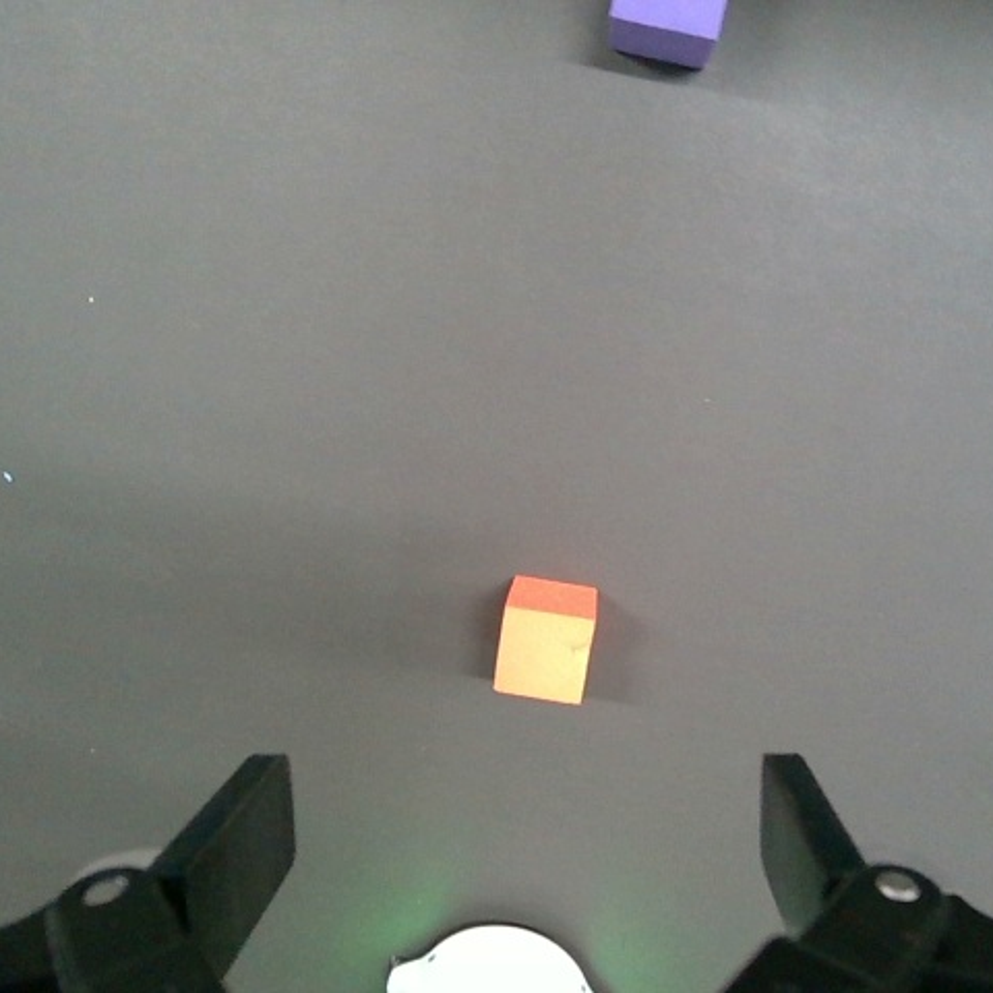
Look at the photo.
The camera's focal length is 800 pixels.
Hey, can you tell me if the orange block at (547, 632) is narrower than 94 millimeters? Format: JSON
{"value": true}
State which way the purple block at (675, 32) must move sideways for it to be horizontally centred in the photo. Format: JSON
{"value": "left"}
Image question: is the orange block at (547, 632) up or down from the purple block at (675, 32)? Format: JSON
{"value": "down"}
